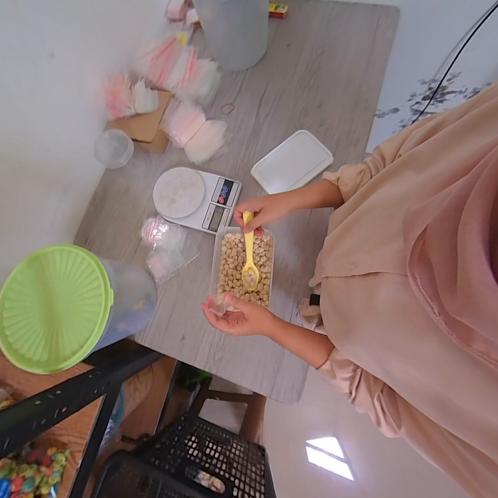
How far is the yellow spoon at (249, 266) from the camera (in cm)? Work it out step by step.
Edges: (250, 212), (250, 291)
Real span across the view ≈ 15.3 cm
Apparent span = 291 - 212 = 79 px
Focal length ≈ 210 px
Distance = focal length * real span / apparent span = 210 * 15.3 / 79 = 40.7 cm
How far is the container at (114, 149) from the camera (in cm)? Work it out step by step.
Edges: (94, 149), (134, 149)
Real span across the view ≈ 10.2 cm
Apparent span = 134 - 94 = 40 px
Distance = focal length * real span / apparent span = 210 * 10.2 / 40 = 53.5 cm
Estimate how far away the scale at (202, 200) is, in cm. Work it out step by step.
Edges: (153, 187), (233, 210)
Real span across the view ≈ 21.5 cm
Apparent span = sqrt((233 - 153)^2 + (210 - 187)^2) = 83 px
Distance = focal length * real span / apparent span = 210 * 21.5 / 83 = 54.4 cm
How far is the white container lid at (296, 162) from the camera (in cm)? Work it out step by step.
Edges: (262, 188), (321, 143)
Real span across the view ≈ 18.9 cm
Apparent span = sqrt((321 - 262)^2 + (188 - 143)^2) = 74 px
Distance = focal length * real span / apparent span = 210 * 18.9 / 74 = 53.6 cm
